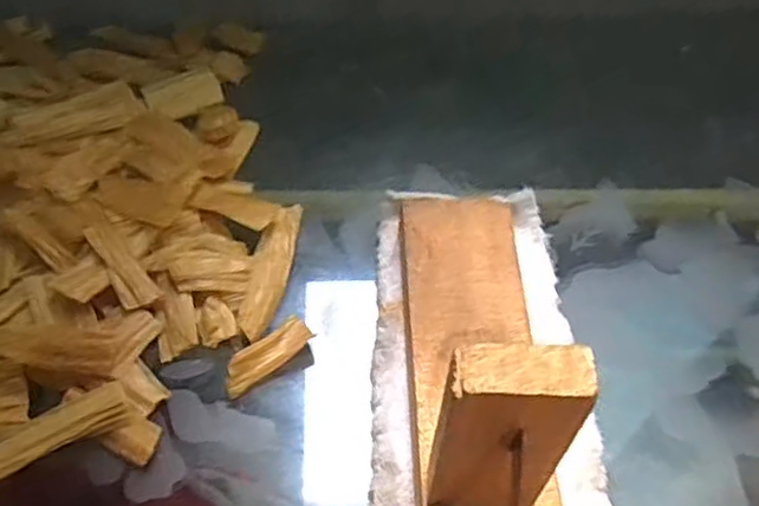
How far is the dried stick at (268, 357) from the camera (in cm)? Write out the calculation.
Edges: (226, 387), (312, 332)
Physical size ≈ 5.2 cm
Size in pixels = √((312 - 226)² + (387 - 332)²) = 102 px
Focal length ≈ 710 px
Depth = focal length · physical size / size in pixels = 710 · 5.2 / 102 = 36.2 cm
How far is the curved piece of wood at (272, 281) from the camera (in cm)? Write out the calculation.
Edges: (288, 206), (249, 342)
Physical size ≈ 7.6 cm
Size in pixels = √((288 - 249)² + (342 - 206)²) = 141 px
Depth = focal length · physical size / size in pixels = 710 · 7.6 / 141 = 38.3 cm
